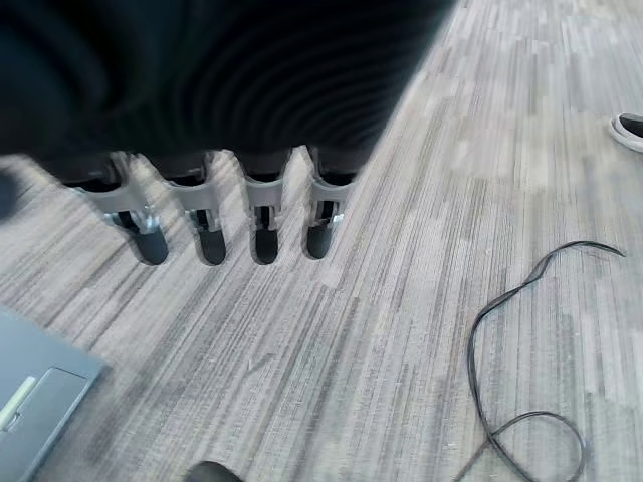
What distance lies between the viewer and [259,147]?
63mm

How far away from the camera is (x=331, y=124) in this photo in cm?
6.1

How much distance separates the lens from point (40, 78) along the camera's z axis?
0.04 m

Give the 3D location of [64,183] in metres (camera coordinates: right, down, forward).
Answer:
(-0.061, -0.018, 0.080)

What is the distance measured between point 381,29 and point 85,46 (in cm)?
4.1

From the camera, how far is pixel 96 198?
0.315 feet

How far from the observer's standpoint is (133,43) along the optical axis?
0.04 meters

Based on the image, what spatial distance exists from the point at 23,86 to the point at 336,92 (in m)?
0.04

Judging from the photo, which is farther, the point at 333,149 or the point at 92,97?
the point at 333,149

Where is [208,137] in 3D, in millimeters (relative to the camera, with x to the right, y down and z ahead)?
(-18, -22, 59)

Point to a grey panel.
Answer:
(35, 403)

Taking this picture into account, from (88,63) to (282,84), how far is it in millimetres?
27

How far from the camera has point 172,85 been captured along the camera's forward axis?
49 mm

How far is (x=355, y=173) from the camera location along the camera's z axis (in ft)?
0.29

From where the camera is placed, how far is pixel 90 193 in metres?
0.09

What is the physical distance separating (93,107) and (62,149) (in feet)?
0.05

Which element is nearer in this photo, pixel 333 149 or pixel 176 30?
pixel 176 30
